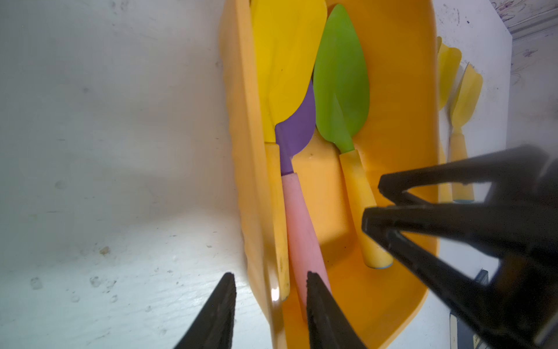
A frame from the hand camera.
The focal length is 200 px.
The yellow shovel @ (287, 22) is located 15.5 centimeters from the end effector's fingertips.
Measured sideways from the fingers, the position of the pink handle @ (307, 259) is 2.3 centimeters right.
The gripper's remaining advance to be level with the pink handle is 3.6 centimeters.
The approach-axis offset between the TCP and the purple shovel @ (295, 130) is 9.1 centimeters.
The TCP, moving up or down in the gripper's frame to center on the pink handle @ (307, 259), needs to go 2.7 centimeters down.
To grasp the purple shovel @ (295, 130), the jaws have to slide right.
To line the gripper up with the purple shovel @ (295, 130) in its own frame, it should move 1.6 centimeters right and 4.6 centimeters up.
